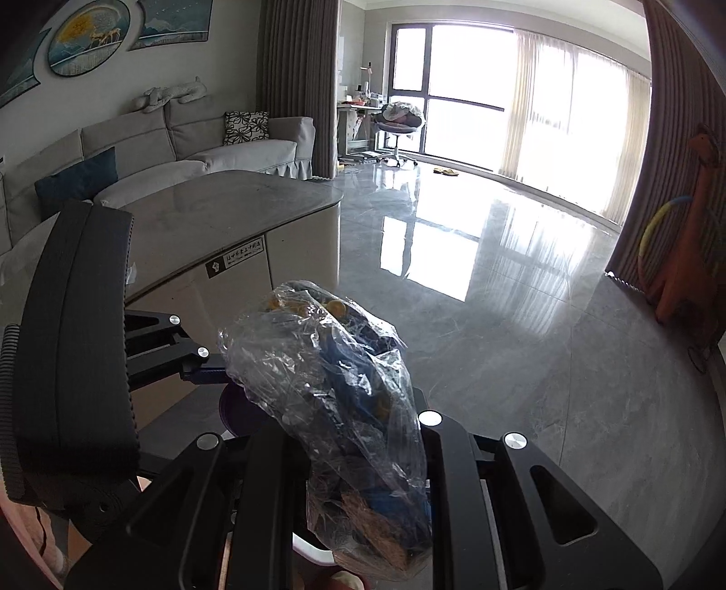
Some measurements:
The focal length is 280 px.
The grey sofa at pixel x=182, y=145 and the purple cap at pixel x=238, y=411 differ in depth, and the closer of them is the purple cap.
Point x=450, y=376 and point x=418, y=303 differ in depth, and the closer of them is point x=450, y=376.
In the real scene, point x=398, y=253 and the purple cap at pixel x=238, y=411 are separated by 116.7 centimetres, point to point.
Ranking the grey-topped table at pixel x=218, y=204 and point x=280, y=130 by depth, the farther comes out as point x=280, y=130.
